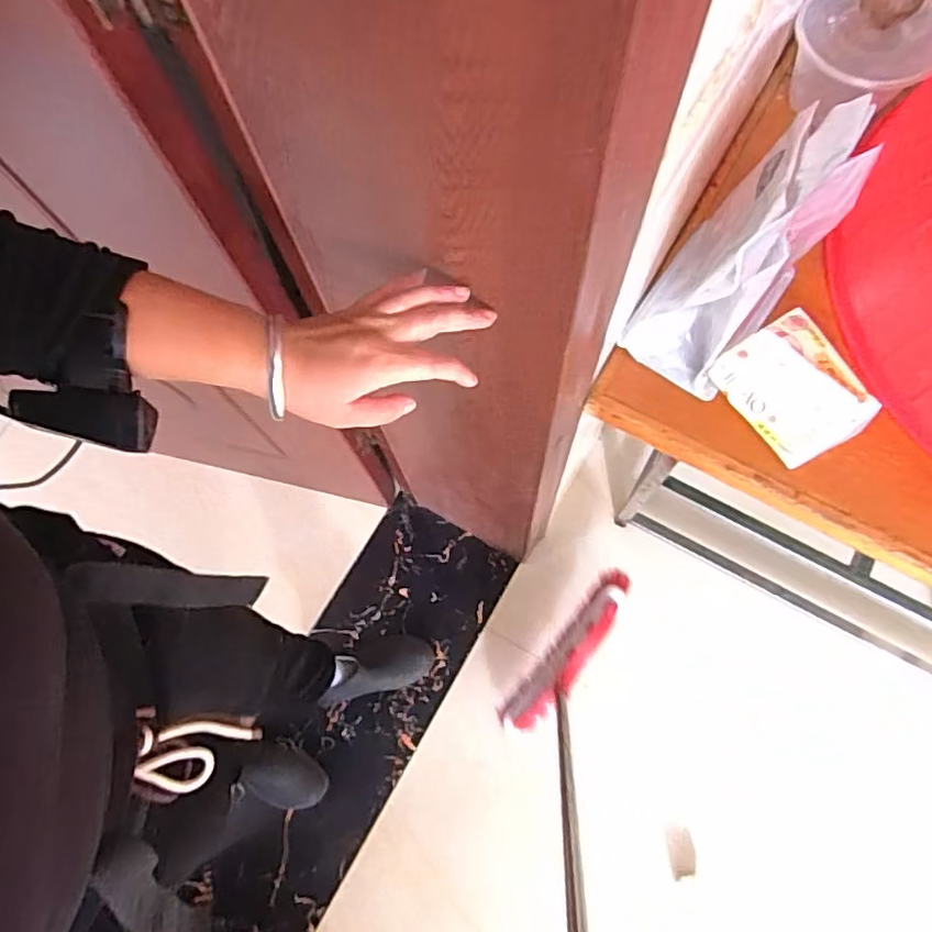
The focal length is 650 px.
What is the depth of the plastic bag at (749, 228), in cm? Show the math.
Opposite edges: (869, 95), (662, 377)
Actual span ≈ 31.2 cm
Span in pixels = sqrt((869 - 662)^2 + (377 - 95)^2) = 350 px
Depth = focal length * actual span / span in pixels = 650 * 31.2 / 350 = 57.9 cm
